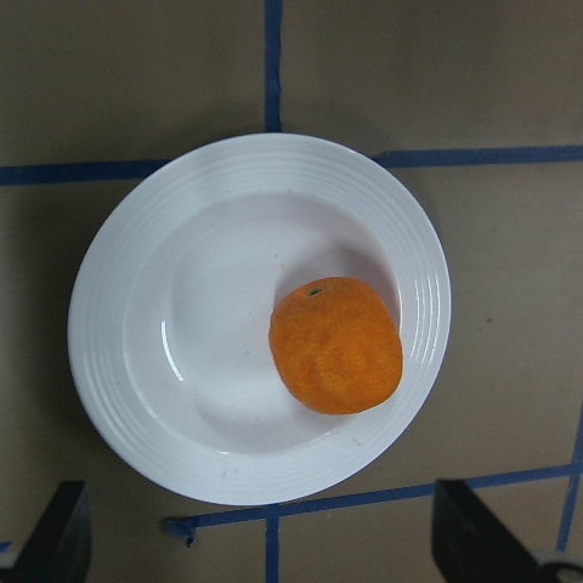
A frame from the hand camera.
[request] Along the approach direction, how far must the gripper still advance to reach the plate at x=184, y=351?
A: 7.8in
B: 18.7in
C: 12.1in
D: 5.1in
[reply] A
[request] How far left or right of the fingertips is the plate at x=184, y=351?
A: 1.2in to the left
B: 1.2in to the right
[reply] A
